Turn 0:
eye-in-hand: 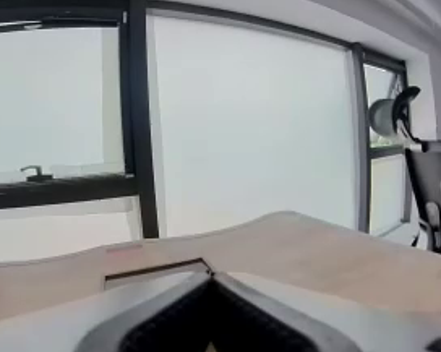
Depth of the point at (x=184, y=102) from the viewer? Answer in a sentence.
The scene depth at the point at (x=184, y=102) is 119.9cm.
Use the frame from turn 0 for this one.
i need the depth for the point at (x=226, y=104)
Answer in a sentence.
In camera coordinates, the point at (x=226, y=104) has a depth of 130.5cm.
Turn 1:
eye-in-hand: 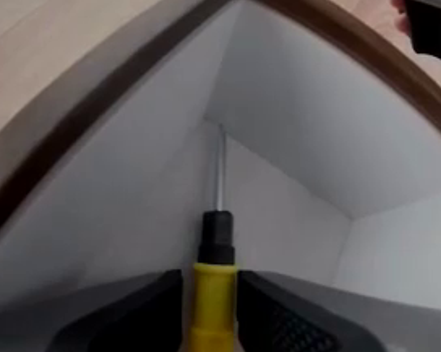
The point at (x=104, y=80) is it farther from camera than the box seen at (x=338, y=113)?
no
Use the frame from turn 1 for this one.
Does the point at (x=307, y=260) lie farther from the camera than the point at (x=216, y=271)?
yes
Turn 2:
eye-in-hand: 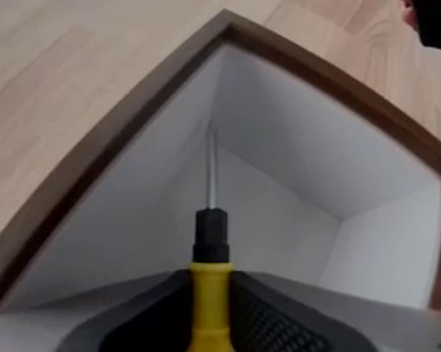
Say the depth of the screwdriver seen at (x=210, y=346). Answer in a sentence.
The screwdriver seen at (x=210, y=346) appears at a camera distance of 10.4cm.
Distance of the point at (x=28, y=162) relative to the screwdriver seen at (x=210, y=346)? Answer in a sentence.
The screwdriver seen at (x=210, y=346) and the point at (x=28, y=162) are 16.1cm apart.
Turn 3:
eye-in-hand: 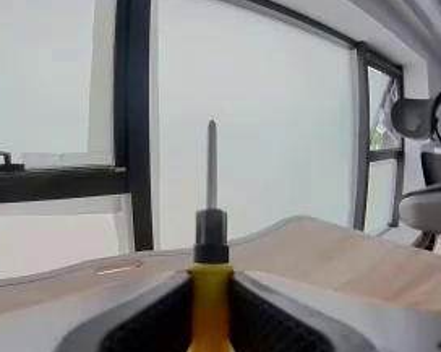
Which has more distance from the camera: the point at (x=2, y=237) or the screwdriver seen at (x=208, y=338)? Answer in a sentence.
For the screwdriver seen at (x=208, y=338) versus the point at (x=2, y=237), the deeper object is the point at (x=2, y=237).
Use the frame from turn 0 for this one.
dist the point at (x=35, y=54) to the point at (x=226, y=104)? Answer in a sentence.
A straight line from the point at (x=35, y=54) to the point at (x=226, y=104) would be 98.9cm long.
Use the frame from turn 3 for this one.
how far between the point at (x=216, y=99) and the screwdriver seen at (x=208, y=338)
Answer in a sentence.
The screwdriver seen at (x=208, y=338) lies at a distance from the point at (x=216, y=99) of about 108.7cm.
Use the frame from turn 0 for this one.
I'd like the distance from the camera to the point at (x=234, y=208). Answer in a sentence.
Seen from the camera, the point at (x=234, y=208) lies at a depth of 139.2cm.
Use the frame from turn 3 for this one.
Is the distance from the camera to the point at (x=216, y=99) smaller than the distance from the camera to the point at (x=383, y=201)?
yes
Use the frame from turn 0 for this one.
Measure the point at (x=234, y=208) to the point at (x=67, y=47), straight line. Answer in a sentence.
From the point at (x=234, y=208) to the point at (x=67, y=47) it is 119.1cm.
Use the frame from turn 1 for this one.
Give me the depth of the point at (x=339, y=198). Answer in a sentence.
In camera coordinates, the point at (x=339, y=198) has a depth of 13.2cm.
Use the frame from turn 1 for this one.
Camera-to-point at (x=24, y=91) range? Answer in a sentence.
Seen from the camera, the point at (x=24, y=91) lies at a depth of 12.5cm.
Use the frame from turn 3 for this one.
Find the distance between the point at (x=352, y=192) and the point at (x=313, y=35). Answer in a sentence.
Measured in 3D, the distance from the point at (x=352, y=192) to the point at (x=313, y=35) is 122.2cm.
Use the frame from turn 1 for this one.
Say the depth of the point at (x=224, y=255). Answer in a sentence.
Along the camera's viewing axis, the point at (x=224, y=255) is 10.9cm out.
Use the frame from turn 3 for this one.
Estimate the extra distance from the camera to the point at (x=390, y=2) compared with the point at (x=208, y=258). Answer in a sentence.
Along the optical axis, the point at (x=390, y=2) is offset behind the point at (x=208, y=258) by 122.9cm.
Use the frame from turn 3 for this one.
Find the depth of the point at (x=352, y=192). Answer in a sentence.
The distance from the camera to the point at (x=352, y=192) is 184.3cm.
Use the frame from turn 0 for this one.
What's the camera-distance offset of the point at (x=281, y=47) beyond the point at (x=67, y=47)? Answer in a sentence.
The front-to-back separation from the point at (x=67, y=47) back to the point at (x=281, y=47) is 54.1cm.
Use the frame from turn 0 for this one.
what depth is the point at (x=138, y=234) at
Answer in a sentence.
The distance from the camera to the point at (x=138, y=234) comes out to 109.4cm.
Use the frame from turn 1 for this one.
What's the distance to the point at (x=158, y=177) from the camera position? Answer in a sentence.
The range from the camera to the point at (x=158, y=177) is 12.2cm.
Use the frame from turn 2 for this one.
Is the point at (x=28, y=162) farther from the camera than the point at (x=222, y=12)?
yes
